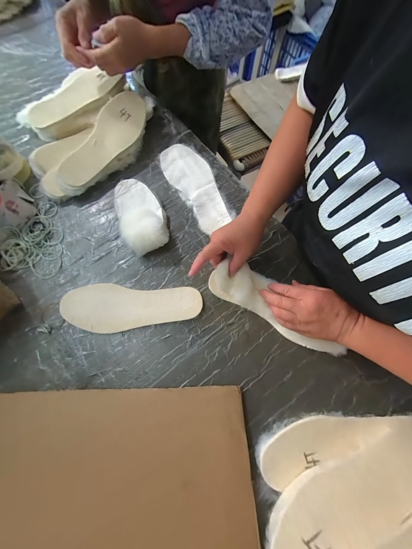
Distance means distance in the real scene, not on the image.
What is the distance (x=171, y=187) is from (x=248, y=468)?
1.752ft

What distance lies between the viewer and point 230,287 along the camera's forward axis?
1.190 feet

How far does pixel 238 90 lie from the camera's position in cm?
82.5

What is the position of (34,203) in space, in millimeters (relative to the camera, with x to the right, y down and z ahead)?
(-371, -154, 441)

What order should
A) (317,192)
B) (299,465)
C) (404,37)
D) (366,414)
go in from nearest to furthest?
(404,37) < (317,192) < (299,465) < (366,414)

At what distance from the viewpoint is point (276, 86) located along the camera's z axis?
86.1 centimetres

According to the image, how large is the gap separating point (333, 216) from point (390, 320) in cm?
11.9

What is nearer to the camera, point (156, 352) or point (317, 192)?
point (317, 192)

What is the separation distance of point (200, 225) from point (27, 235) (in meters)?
0.36

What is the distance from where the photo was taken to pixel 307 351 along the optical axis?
363 mm

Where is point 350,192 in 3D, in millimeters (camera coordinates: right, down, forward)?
(144, -82, 203)

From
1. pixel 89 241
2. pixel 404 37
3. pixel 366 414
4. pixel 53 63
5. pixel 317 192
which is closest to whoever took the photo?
pixel 404 37

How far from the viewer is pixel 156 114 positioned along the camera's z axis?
559 mm

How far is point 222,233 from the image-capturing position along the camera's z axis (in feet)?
1.10

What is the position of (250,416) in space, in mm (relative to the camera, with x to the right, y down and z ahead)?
(73, 231, 331)

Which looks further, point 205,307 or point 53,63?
point 53,63

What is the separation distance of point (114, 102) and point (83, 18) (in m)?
0.13

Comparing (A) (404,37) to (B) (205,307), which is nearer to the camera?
(A) (404,37)

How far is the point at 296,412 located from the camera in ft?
1.10

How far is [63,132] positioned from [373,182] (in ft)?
2.00

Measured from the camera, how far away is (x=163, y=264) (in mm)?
418

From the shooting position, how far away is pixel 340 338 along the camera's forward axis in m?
0.31

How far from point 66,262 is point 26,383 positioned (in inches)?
8.67
